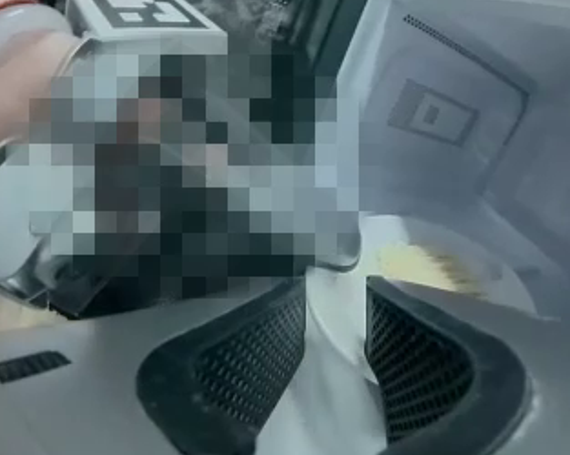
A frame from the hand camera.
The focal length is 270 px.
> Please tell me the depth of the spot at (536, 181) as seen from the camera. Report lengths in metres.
0.261
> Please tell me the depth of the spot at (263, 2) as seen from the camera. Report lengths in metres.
0.176
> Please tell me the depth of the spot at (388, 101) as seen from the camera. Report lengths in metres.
0.241
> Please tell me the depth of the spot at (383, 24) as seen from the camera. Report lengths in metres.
0.170
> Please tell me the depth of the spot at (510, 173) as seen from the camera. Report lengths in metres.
0.294
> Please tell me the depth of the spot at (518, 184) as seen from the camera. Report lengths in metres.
0.286
